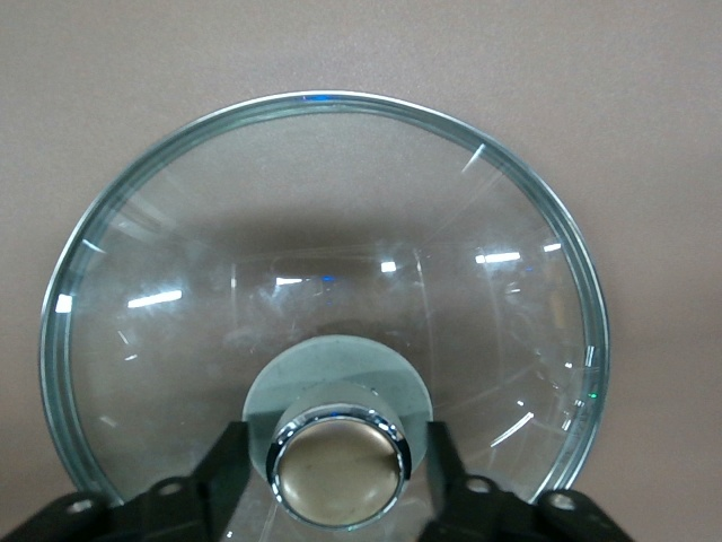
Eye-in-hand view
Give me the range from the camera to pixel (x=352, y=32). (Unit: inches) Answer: It's 6.4 in away.
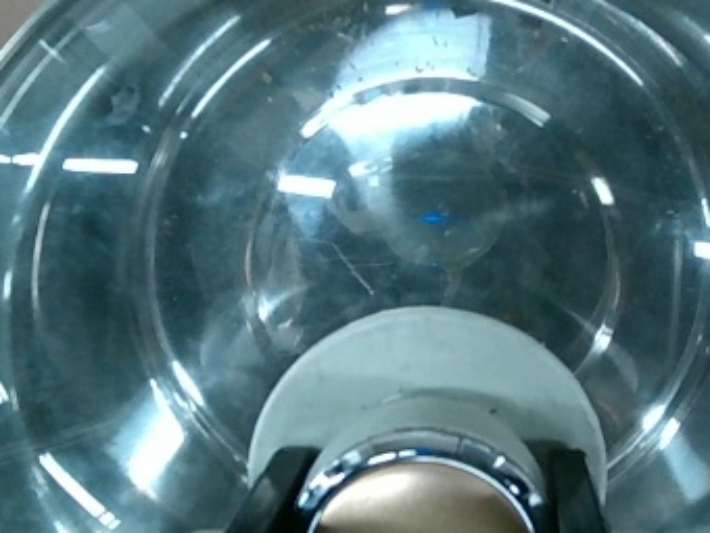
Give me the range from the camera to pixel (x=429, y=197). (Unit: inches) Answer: It's 8.4 in away.
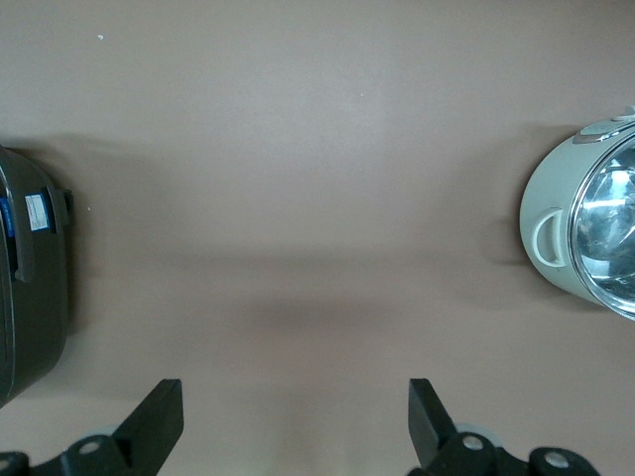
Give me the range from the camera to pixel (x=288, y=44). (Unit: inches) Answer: It's 21.0 in away.
